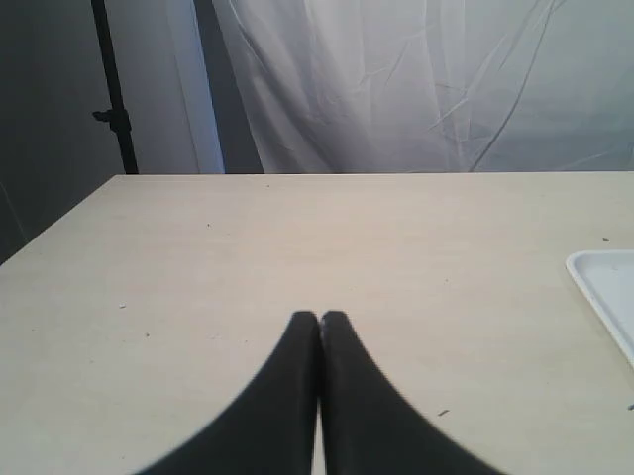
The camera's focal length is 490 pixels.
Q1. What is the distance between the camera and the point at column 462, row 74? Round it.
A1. Looks like 0.74 m.

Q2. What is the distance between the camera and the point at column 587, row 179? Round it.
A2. Looks like 0.62 m.

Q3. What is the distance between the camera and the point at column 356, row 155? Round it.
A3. Looks like 0.85 m.

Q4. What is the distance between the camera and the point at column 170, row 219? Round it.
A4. Looks like 0.59 m.

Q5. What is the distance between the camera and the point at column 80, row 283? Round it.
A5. Looks like 0.48 m.

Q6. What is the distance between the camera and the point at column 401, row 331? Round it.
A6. Looks like 0.39 m.

